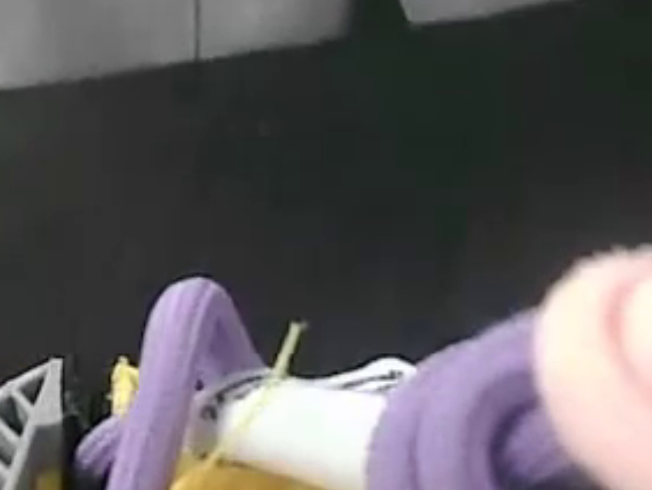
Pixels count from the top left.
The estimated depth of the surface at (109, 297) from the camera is 14 in.
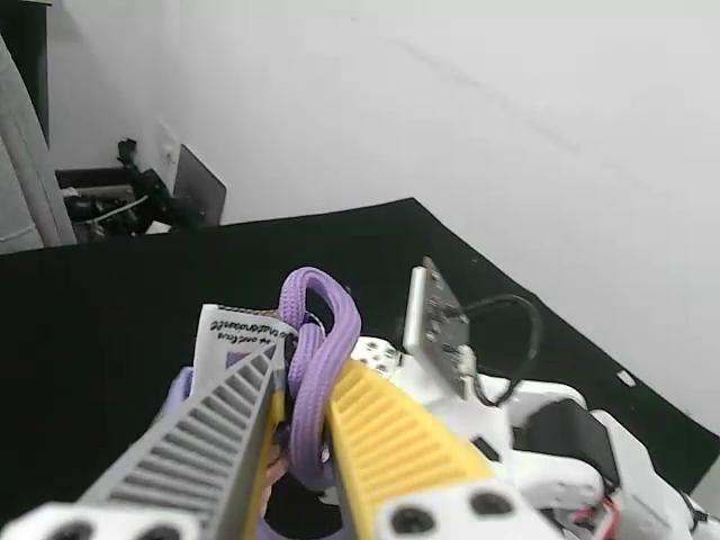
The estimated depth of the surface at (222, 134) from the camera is 53 in.
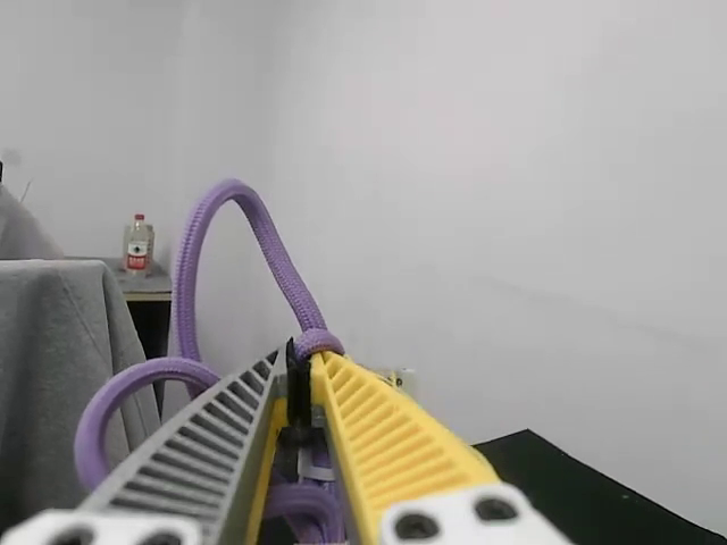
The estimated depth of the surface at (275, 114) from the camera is 58 in.
